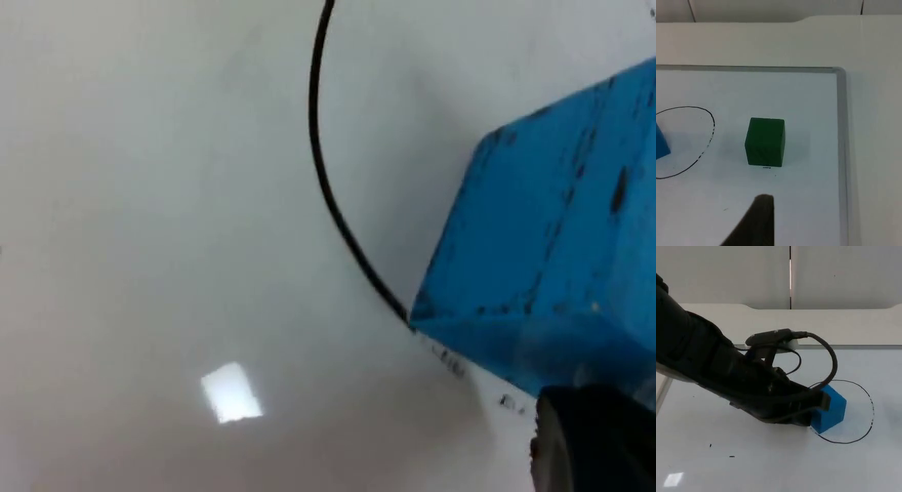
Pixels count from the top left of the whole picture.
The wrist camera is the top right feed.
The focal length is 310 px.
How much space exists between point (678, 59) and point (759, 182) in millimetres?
344

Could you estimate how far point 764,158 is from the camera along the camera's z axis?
1.413 feet

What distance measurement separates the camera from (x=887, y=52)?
60.9 cm

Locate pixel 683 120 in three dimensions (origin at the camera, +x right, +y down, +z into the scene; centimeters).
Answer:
(-15.8, -0.4, 52.2)

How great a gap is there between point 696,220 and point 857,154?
0.238 metres

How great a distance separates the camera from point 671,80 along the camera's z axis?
1.940ft

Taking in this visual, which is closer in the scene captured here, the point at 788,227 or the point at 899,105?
the point at 788,227

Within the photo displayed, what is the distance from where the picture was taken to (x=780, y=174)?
436 mm

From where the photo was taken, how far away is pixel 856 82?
55.8 centimetres

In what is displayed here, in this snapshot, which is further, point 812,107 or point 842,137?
point 812,107

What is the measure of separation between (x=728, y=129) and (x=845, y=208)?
8.69 inches

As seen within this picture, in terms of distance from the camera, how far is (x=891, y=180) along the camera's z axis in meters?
0.420

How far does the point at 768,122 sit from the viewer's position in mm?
434

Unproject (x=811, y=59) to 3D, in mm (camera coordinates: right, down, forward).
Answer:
(64, -125, 612)

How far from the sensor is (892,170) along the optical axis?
0.430 metres

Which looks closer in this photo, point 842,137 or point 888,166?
point 888,166

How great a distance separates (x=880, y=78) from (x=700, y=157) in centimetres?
33.9
